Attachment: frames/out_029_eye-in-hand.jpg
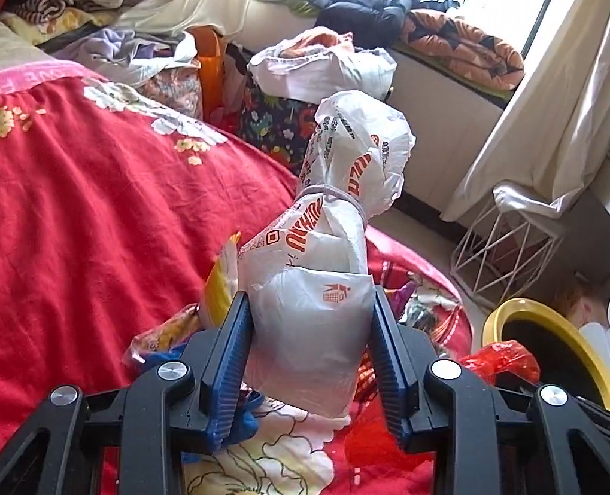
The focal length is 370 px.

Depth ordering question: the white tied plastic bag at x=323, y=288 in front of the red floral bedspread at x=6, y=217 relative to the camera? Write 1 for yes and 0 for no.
1

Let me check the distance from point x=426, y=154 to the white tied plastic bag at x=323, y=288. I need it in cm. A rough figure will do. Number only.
154

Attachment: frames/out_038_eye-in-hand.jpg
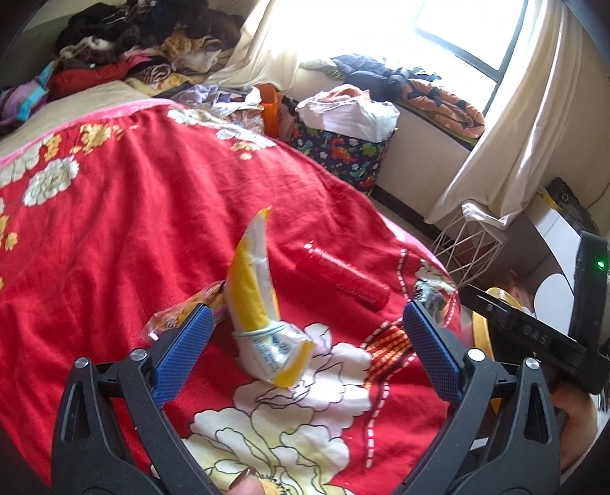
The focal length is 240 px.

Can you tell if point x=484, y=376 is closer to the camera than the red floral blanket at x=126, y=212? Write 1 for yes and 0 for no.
1

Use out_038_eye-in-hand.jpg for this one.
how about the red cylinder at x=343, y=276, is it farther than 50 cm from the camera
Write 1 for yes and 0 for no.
0

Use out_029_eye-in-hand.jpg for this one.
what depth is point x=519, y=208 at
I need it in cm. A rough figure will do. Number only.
113

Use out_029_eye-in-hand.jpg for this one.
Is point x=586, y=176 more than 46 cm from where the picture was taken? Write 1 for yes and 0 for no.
1

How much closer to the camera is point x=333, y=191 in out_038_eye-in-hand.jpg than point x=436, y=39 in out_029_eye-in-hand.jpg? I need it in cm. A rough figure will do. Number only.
94

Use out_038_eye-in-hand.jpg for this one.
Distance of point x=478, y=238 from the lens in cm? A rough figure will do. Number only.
102

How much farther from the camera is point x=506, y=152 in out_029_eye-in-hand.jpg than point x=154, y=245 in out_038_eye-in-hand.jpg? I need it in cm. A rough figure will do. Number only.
105

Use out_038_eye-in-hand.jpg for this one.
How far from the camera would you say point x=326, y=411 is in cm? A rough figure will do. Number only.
13

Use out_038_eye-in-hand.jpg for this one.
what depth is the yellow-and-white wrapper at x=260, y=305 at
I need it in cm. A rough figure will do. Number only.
14

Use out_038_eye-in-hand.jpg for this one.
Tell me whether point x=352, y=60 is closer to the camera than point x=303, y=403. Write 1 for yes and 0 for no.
0

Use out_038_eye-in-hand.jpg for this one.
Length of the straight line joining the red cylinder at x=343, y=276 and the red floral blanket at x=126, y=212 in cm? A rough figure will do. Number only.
21

